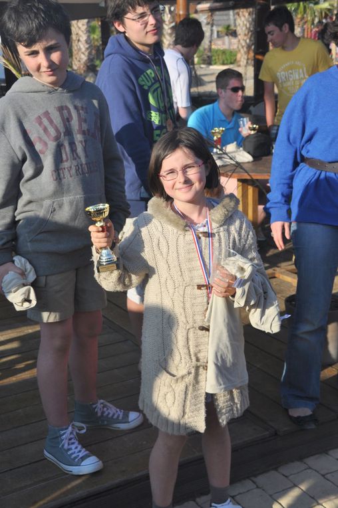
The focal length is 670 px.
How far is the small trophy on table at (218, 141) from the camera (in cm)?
531.2
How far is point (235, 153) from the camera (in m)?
5.28
